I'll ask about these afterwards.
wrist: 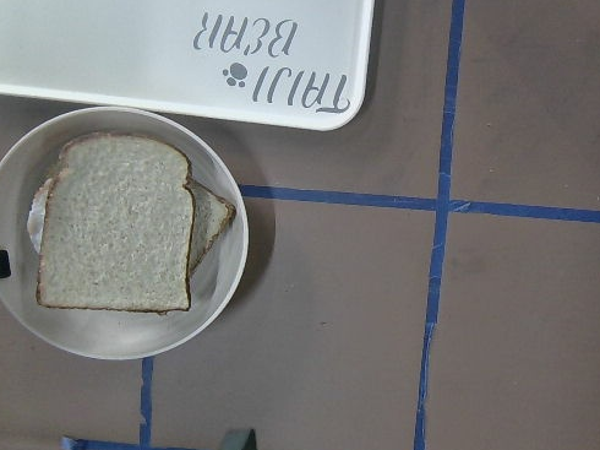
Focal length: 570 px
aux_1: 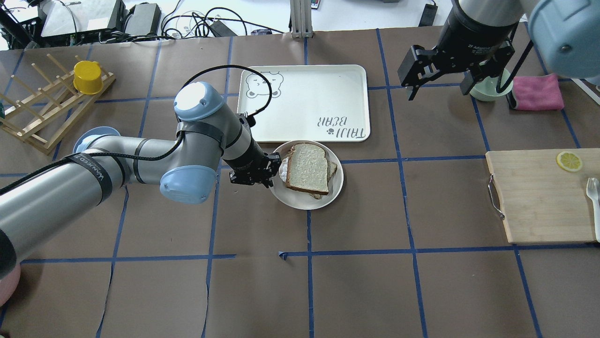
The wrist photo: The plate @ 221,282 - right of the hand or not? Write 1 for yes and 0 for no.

0

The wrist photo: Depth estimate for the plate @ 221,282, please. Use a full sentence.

The camera is separated from the plate @ 221,282 by 478mm.

